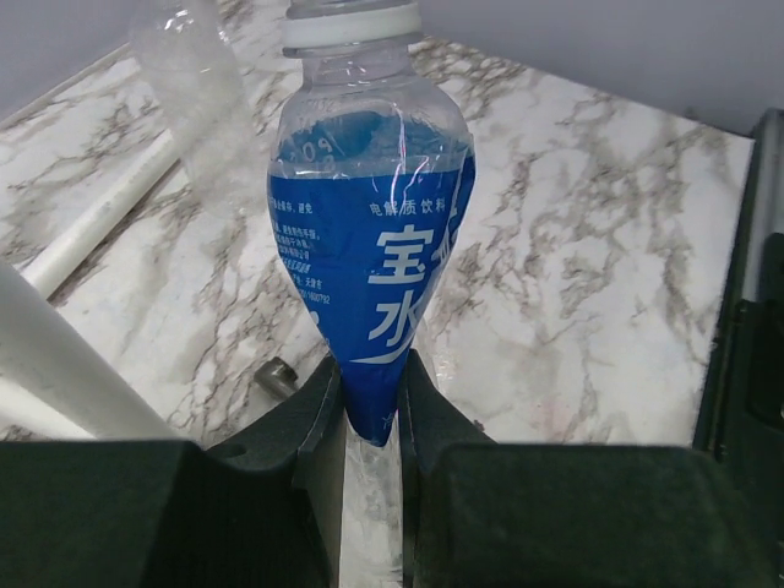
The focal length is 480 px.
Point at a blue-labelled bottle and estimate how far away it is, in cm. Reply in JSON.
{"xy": [371, 165], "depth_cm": 10.0}
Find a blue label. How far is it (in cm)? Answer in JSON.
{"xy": [365, 244], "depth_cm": 10.2}
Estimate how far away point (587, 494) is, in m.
0.03
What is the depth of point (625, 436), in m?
0.34
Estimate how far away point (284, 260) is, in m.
0.12
